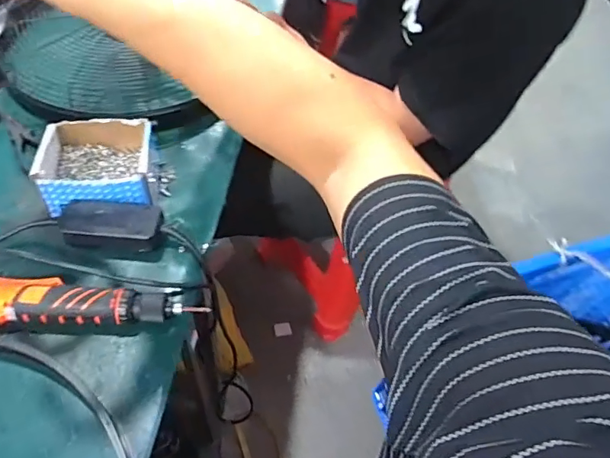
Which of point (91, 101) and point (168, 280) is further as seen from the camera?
point (91, 101)

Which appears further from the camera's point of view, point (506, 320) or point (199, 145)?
point (199, 145)

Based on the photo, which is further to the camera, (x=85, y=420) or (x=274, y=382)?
(x=274, y=382)

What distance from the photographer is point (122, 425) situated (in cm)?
48.0

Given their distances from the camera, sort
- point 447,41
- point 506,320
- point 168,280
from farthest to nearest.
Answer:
point 447,41 → point 168,280 → point 506,320

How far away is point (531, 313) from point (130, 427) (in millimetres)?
409

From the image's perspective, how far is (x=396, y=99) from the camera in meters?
0.696

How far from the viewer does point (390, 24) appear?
720 mm

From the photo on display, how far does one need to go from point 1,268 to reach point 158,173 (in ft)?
0.749

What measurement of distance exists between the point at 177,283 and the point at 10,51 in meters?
0.434

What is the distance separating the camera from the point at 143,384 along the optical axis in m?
0.503

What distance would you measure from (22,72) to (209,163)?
31.5cm

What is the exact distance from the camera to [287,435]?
1.205 m

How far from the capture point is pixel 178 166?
67.6 centimetres

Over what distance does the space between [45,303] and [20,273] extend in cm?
11.2

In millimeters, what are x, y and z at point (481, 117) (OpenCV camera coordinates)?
(267, -169, 742)

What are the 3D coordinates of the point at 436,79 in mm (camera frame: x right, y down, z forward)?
(190, -217, 705)

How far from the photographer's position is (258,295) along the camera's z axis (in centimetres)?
134.5

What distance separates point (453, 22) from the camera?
65.7 centimetres

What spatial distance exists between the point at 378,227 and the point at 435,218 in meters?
0.034

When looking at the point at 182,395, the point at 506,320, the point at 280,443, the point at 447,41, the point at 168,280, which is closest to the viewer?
the point at 506,320

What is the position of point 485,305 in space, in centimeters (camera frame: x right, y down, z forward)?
(9.1, 3.9, 24.7)

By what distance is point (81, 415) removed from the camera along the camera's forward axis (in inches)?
18.91
